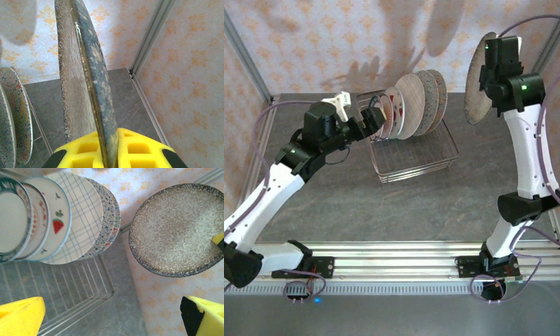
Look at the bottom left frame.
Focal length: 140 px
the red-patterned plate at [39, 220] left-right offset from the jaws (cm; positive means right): -16.1
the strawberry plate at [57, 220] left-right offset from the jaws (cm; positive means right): -13.0
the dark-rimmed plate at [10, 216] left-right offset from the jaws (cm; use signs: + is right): -21.7
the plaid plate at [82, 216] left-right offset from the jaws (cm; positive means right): -8.0
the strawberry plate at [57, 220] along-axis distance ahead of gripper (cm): 25.6
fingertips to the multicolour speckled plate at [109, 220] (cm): 32.4
